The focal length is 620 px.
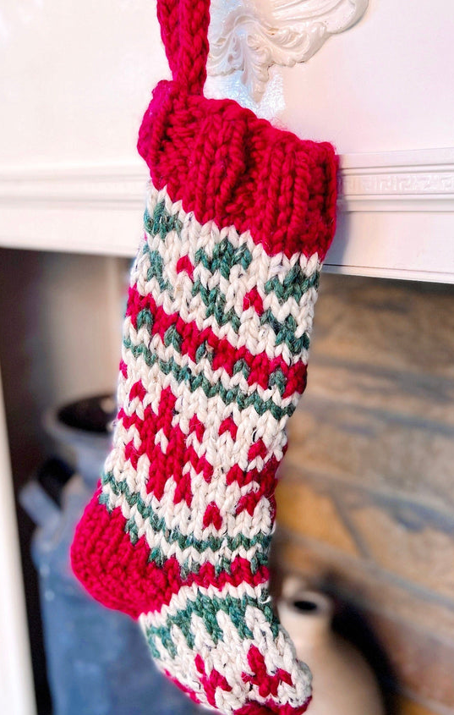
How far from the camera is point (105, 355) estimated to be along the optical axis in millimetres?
1400

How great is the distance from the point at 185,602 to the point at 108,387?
0.89 metres

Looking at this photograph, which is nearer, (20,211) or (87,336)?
(20,211)

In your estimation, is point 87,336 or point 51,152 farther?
point 87,336

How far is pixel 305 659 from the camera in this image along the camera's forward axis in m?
0.83

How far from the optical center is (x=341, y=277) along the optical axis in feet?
3.10

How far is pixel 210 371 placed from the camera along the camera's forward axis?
51 cm

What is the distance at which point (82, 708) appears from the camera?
3.51 feet

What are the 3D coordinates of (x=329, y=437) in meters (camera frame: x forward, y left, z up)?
(1.01, -0.17, -0.13)

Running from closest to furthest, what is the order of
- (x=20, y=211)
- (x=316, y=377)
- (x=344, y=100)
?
(x=344, y=100)
(x=20, y=211)
(x=316, y=377)

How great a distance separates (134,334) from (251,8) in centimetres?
28

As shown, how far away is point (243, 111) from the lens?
1.52 ft

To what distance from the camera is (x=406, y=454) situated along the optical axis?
911 mm

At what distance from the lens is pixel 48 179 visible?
2.39 feet

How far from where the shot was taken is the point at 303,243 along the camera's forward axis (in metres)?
0.47

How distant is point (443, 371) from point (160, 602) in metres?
0.49

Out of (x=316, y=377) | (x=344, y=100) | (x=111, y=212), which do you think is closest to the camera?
(x=344, y=100)

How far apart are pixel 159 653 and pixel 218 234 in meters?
0.41

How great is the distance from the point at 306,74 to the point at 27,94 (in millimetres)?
408

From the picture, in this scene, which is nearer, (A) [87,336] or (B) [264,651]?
(B) [264,651]

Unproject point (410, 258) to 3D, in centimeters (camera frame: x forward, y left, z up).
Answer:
(45, -14, 7)

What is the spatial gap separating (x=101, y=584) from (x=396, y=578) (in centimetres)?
52

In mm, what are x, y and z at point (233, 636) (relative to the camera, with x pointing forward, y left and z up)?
(541, -6, -240)
